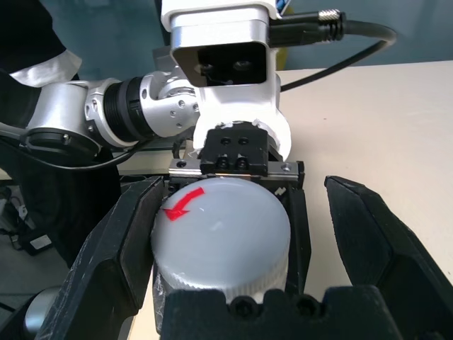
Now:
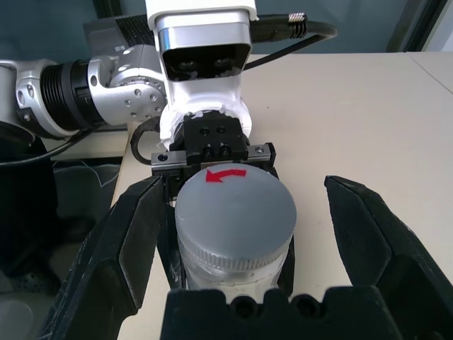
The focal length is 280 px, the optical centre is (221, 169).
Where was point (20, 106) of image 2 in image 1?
[87, 118]
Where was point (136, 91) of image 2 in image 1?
[180, 102]
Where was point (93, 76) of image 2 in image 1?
[144, 90]
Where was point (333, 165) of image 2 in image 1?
[393, 181]
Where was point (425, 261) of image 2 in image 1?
on the gripper
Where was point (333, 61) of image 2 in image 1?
[398, 72]
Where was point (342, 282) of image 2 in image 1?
hidden
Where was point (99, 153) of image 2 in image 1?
[160, 169]
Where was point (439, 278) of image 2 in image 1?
on the gripper
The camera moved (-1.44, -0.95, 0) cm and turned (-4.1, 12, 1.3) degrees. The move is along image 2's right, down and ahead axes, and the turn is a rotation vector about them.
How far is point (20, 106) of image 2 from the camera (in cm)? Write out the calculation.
Same point in image 1: (87, 118)
Lens distortion: small
Corrected for the turn = (87, 118) rotated by (4.1, -12, -1.3) degrees = (1, 92)
Shift in x = 1 - 20 = -19 px
Pixels from centre = 1 - 221 = -220 px
Depth = (focal length * move right - pixels from centre * move ahead) / shift = (280 * (-1.44) - (-220) * 0) / (-19) = (-403.2 - 0) / (-19) = -403.2 / (-19) = 21.2 cm
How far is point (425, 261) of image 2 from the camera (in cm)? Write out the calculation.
Same point in image 1: it moves with the camera, so can't triangulate
Estimated depth ≈ 7.1 cm
